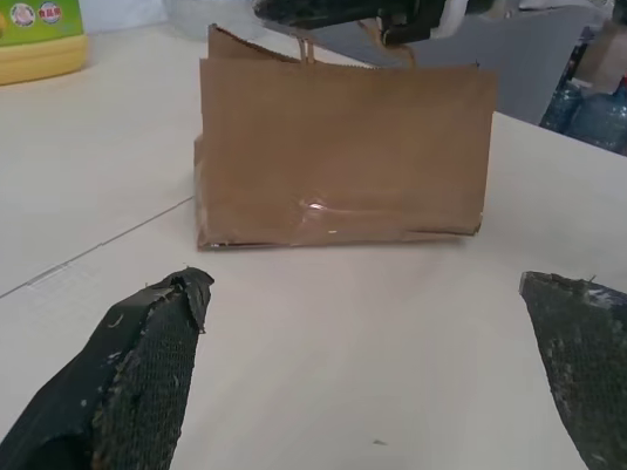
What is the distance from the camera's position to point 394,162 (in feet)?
1.039

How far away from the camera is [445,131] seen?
313 millimetres

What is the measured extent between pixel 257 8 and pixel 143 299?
0.664 feet

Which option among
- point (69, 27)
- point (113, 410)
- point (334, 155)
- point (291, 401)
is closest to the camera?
point (113, 410)

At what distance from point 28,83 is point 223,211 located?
1.150 ft

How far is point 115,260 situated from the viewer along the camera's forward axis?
308 millimetres

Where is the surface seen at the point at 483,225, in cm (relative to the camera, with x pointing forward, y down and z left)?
(37.6, -0.8, -14.0)

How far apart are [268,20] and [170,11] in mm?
514

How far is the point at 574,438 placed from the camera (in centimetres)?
7.8

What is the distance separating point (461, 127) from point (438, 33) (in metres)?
0.075

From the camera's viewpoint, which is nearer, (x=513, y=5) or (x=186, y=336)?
(x=186, y=336)

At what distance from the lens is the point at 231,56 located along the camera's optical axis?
0.281 metres

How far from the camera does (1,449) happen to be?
5.7 cm

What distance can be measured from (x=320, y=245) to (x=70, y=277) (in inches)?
6.48

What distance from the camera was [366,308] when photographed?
292mm

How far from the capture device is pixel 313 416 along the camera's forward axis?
23.1 centimetres

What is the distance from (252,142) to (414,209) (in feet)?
0.406

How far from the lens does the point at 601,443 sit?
0.071 m

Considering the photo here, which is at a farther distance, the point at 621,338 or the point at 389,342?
the point at 389,342

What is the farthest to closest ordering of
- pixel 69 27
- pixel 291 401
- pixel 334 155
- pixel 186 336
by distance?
pixel 69 27 → pixel 334 155 → pixel 291 401 → pixel 186 336

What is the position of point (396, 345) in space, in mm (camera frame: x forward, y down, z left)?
(272, 66, -50)

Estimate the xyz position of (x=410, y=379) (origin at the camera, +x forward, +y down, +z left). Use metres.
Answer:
(0.254, 0.081, -0.054)

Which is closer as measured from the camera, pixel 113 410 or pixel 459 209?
pixel 113 410
